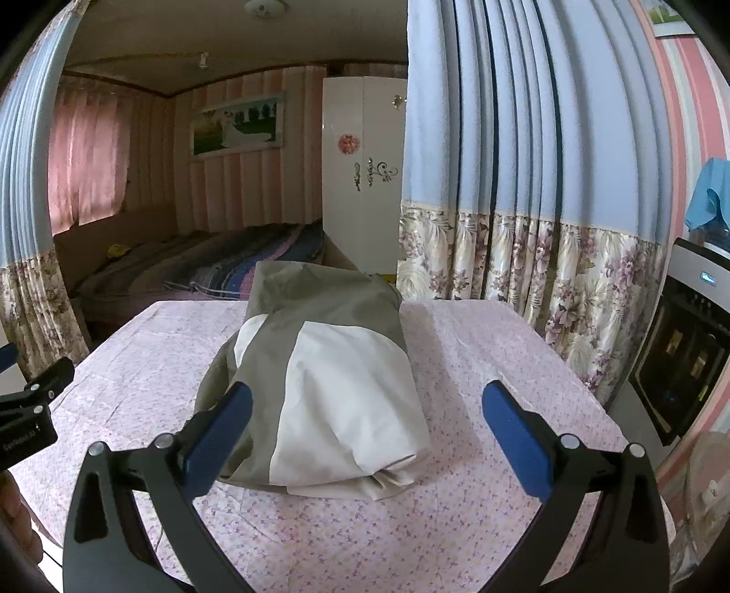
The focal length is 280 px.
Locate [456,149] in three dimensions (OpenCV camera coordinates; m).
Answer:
(0.214, -0.356, 0.574)

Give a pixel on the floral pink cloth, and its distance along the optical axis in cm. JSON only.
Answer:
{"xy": [479, 365], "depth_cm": 44.8}

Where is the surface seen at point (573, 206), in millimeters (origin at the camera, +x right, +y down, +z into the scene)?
(549, -248, 563)

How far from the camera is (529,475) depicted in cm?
6.4

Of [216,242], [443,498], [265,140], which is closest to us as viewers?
[443,498]

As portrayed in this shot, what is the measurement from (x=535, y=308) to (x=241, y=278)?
4.695ft

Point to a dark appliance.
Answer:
(685, 346)

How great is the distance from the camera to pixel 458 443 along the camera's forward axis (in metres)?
0.301

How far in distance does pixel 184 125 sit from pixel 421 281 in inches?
151.09

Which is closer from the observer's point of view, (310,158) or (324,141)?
(324,141)

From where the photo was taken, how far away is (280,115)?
2681 millimetres

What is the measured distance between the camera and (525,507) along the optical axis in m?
0.200

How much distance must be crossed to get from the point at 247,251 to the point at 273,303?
1.876 m

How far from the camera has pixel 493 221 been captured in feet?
2.189

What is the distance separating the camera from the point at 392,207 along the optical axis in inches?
104.04

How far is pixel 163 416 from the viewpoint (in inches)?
12.29

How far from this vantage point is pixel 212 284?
56.79 inches

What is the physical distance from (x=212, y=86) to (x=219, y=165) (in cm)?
116.2

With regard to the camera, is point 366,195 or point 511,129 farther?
point 366,195
